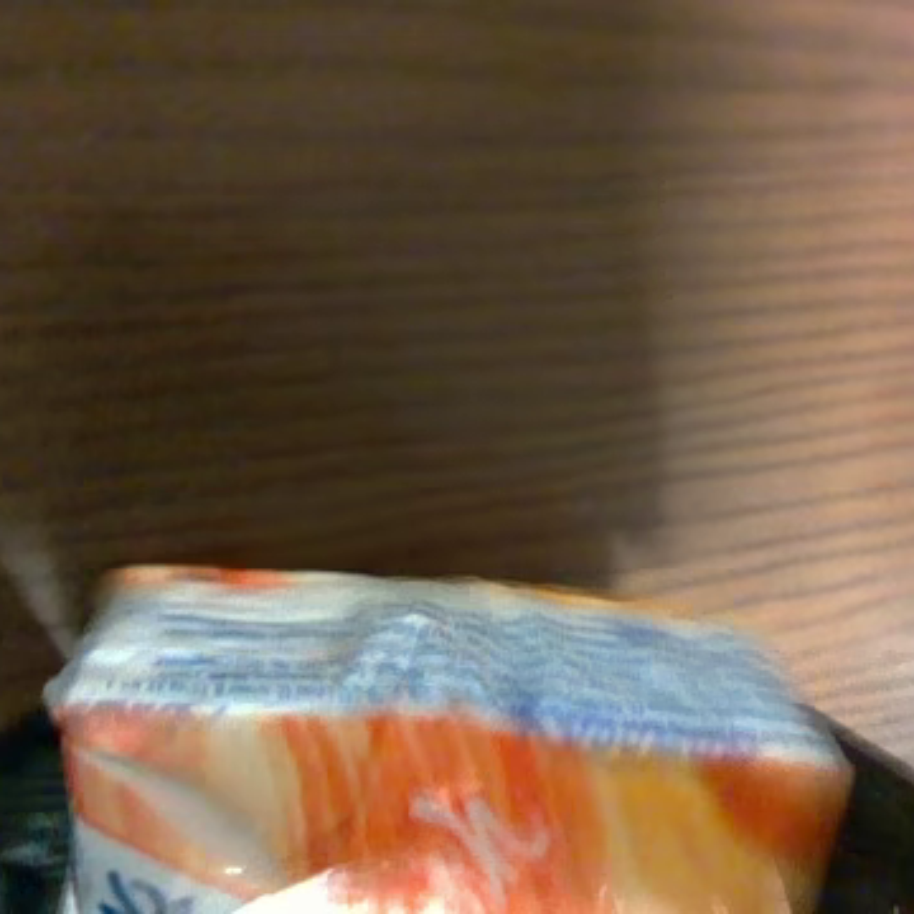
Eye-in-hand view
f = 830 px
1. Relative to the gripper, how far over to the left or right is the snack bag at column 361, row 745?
0.003 m left
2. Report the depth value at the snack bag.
0.068 m
